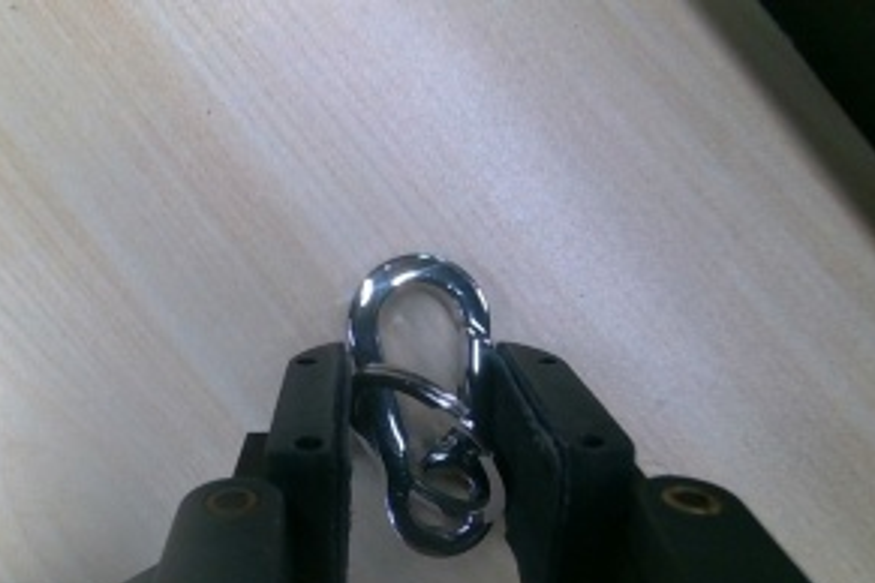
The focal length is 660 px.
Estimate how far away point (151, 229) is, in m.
0.114
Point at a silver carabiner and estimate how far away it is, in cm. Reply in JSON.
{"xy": [440, 521], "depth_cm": 9.6}
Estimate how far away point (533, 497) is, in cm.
7.9
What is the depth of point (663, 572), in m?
0.063
